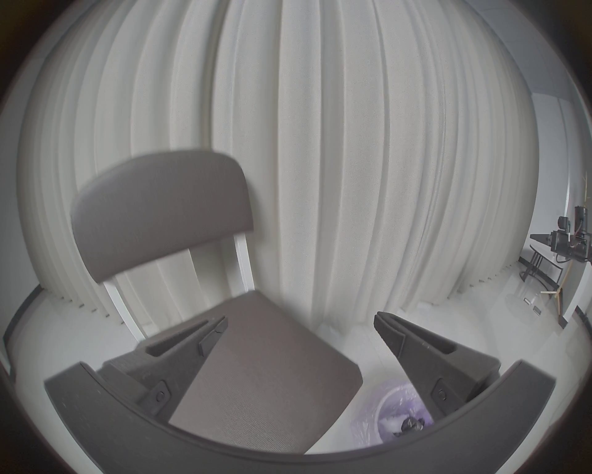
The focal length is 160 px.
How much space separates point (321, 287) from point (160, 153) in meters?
0.684

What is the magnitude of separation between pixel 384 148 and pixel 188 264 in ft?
2.690

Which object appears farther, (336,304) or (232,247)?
(336,304)

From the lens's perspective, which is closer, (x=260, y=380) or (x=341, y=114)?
(x=260, y=380)

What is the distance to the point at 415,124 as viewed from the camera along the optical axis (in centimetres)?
39.0

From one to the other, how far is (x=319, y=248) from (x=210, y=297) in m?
0.455

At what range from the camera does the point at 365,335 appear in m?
0.710

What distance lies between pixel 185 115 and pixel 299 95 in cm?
31.8

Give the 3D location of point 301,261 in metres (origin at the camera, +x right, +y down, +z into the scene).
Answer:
(0.021, 0.084, 0.558)

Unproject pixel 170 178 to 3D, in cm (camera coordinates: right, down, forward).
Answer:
(-23.8, -11.3, 24.5)

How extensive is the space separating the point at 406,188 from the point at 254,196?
0.521 metres

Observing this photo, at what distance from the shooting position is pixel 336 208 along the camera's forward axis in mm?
543

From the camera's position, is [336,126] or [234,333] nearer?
[234,333]

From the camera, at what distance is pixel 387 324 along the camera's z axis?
7.3 centimetres

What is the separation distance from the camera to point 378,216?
52.0 cm

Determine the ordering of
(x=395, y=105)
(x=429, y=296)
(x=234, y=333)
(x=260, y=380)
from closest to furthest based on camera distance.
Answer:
(x=260, y=380) < (x=234, y=333) < (x=395, y=105) < (x=429, y=296)

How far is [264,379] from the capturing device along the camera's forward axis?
217mm

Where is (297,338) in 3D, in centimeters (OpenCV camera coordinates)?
(0.5, 21.1, 30.0)

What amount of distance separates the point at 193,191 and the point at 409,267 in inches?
29.90

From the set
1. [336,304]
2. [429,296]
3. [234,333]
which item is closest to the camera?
[234,333]

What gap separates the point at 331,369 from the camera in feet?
0.768

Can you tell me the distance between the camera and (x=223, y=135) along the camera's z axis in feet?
1.213

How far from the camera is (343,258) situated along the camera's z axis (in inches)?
23.98
